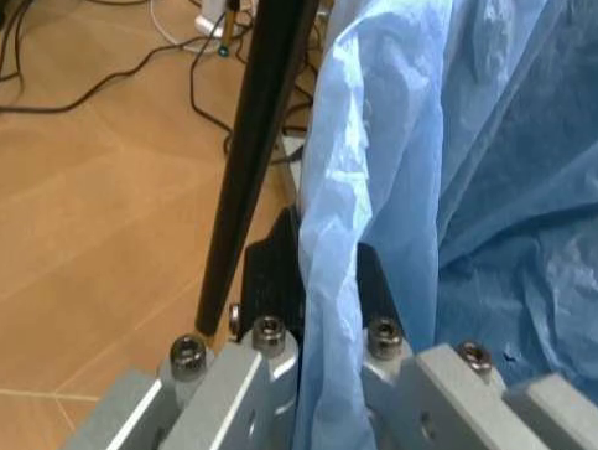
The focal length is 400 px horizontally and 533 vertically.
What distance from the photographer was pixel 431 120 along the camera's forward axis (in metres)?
0.131

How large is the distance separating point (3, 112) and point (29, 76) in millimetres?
110

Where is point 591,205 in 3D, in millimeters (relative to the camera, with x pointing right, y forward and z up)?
(120, 171, 6)

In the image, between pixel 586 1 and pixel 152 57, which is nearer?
pixel 586 1

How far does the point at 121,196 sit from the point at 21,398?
29.7 cm

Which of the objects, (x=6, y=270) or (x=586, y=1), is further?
(x=6, y=270)

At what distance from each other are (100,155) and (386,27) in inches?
28.34

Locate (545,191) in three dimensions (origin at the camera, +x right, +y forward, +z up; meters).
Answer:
(0.104, 0.176, 0.010)

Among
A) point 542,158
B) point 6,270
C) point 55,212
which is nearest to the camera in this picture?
point 542,158

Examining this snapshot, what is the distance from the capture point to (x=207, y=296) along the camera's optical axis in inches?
16.96

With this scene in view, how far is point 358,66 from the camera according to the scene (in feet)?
0.370

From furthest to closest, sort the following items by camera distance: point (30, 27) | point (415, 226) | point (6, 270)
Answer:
point (30, 27) > point (6, 270) > point (415, 226)

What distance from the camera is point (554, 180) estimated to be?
17.4 centimetres

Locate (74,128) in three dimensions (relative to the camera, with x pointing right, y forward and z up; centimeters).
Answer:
(-43.1, 74.1, 13.9)

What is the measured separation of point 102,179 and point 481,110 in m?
0.672

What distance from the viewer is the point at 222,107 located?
918 millimetres

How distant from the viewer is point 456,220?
19.1 cm

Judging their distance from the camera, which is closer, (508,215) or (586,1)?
(586,1)

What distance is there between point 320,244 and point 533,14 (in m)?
0.106

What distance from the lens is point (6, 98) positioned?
0.736 metres

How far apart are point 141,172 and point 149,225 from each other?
0.104 metres

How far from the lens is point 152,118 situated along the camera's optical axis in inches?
32.47

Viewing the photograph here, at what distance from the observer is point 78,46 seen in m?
0.905
